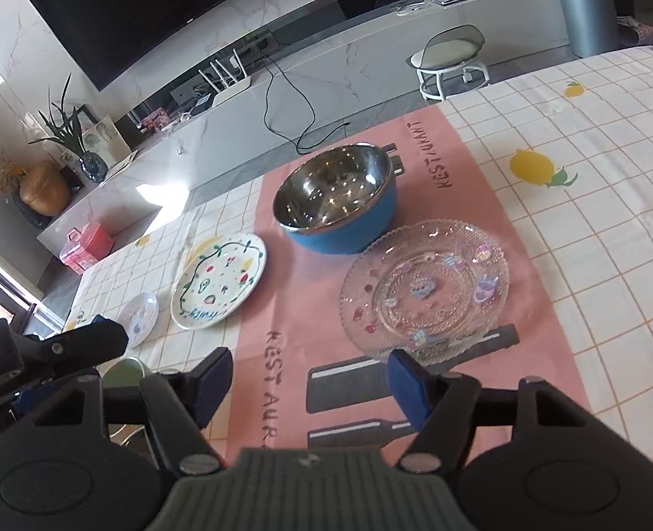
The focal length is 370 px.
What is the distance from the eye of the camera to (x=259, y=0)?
1303mm

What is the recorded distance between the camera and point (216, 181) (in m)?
1.66

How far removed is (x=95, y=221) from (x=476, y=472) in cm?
221.6

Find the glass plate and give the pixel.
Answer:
(423, 287)

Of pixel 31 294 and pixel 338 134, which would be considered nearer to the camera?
pixel 338 134

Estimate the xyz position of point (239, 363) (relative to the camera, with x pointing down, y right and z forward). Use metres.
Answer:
(0.095, -0.084, 0.351)

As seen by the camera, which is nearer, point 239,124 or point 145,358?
point 145,358

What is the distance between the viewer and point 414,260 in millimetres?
336

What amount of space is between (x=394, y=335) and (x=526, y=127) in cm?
29.9

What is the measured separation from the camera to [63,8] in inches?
42.71

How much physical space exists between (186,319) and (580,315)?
0.40 metres

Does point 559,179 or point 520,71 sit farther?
point 520,71

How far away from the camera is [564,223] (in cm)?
28.5

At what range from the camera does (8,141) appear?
1604mm

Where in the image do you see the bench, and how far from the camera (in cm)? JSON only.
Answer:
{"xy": [451, 54], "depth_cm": 107.8}

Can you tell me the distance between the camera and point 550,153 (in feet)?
1.12

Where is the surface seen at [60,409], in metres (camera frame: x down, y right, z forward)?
(0.033, -0.060, 0.066)

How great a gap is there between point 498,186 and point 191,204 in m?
1.52

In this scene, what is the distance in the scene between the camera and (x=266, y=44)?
1.45 m
